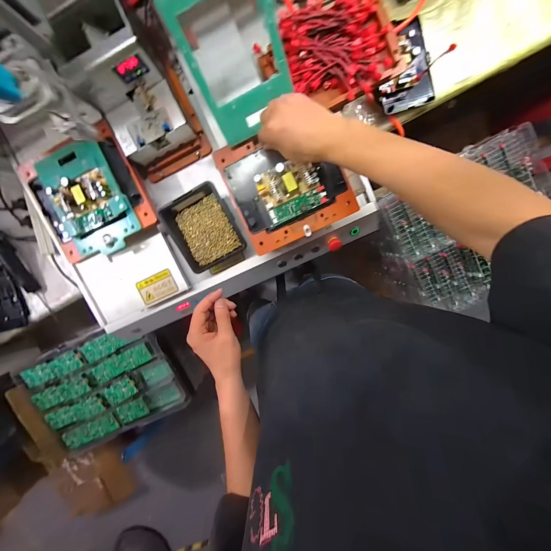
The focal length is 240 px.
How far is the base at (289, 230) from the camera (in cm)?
41.0
